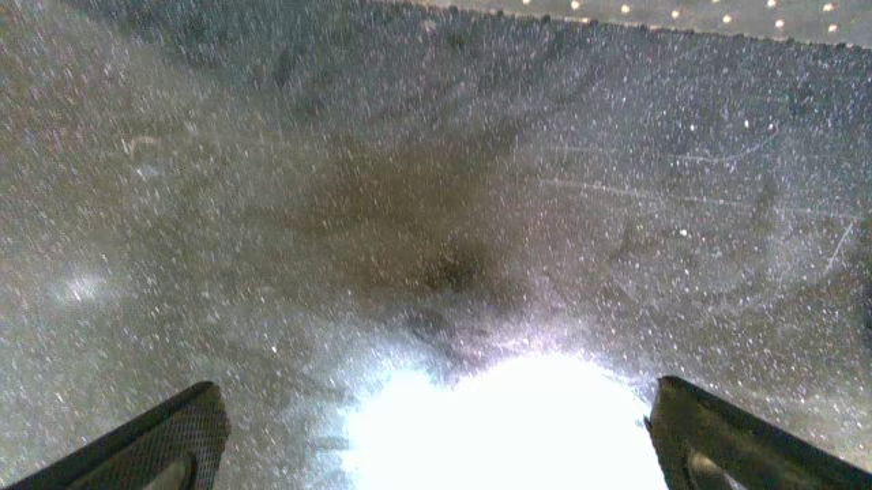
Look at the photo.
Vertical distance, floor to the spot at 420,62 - 0 millimetres
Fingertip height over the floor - 138 millimetres
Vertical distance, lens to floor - 237 millimetres
